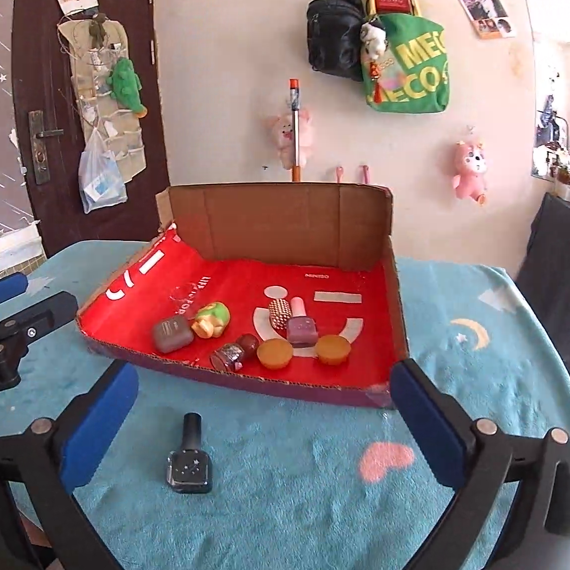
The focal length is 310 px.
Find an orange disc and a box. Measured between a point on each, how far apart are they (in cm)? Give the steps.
Orange disc: at (274, 354), depth ≈ 30.8 cm
Box: at (318, 244), depth ≈ 46.5 cm
Gap in the image plane ≈ 14.8 cm
Depth gap = 46.5 − 30.8 = 15.7 cm
Distance = √(gap in the image plane² + depth gap²) = √(14.8² + 15.7²) = 21.6 cm
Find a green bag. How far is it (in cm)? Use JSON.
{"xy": [412, 82], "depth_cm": 80.1}
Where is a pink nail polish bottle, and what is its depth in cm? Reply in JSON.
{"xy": [301, 329], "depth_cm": 33.4}
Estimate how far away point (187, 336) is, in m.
0.34
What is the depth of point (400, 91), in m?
0.84
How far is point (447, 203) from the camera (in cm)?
110.8
